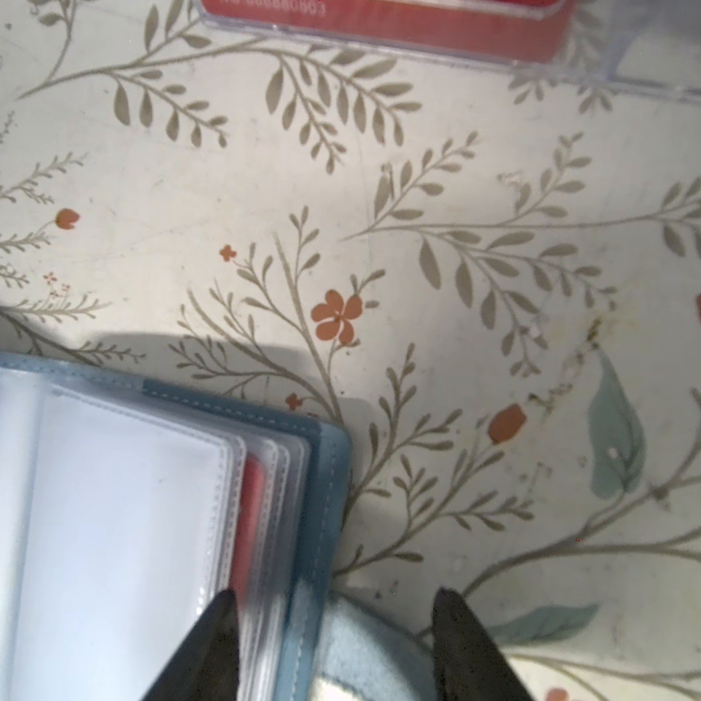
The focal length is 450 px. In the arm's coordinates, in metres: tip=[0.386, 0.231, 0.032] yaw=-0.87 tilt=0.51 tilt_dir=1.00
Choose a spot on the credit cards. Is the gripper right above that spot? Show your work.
Credit cards: at (251, 516)
Where the gripper would land: (347, 572)
Gap right in the image ≈ -0.020 m
Gap up in the image ≈ 0.018 m
Image right, in the arm's axes = (cos(yaw), sin(yaw)) = (cos(-0.87), sin(-0.87)) = (0.645, -0.764)
Image up, in the arm's axes = (-sin(yaw), cos(yaw)) = (0.764, 0.645)
Move = gap right × image right + gap up × image up = -0.020 × (0.645, -0.764) + 0.018 × (0.764, 0.645) = (0.001, 0.027) m
Goal = tip + move = (0.386, 0.231) + (0.001, 0.027) = (0.387, 0.258) m
Length of the move = √(0.001² + 0.027²) = 0.027 m
Lined up (within 0.02 m)? 0.027 ≥ 0.02, so no
